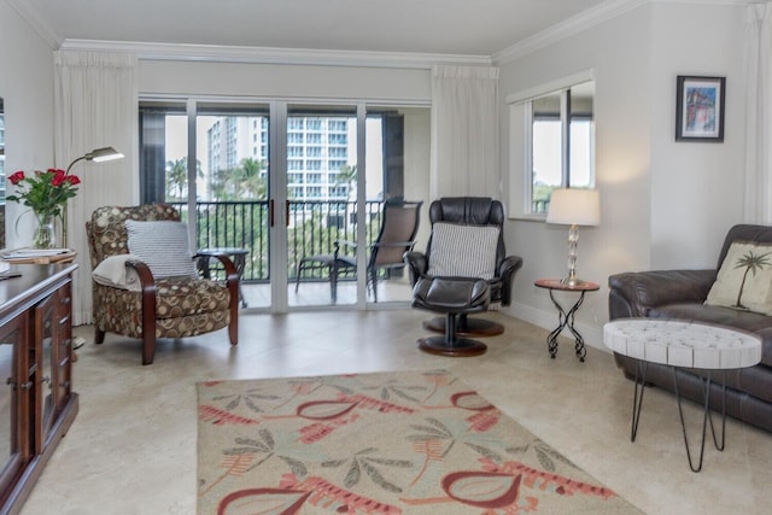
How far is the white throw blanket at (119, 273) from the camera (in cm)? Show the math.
Endpoints: (91, 275), (138, 276)
True size ≈ 30.7 cm
Size in pixels = √((138 − 91)² + (276 − 275)²) = 47 px
Focal length ≈ 650 px
Depth = focal length × true size ÷ size in pixels = 650 × 30.7 ÷ 47 = 424.6 cm
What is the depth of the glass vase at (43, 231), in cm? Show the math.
Endpoints: (45, 214), (44, 248)
True size ≈ 21.1 cm
Size in pixels = √((45 − 44)² + (248 − 214)²) = 34 px
Depth = focal length × true size ÷ size in pixels = 650 × 21.1 ÷ 34 = 403.4 cm
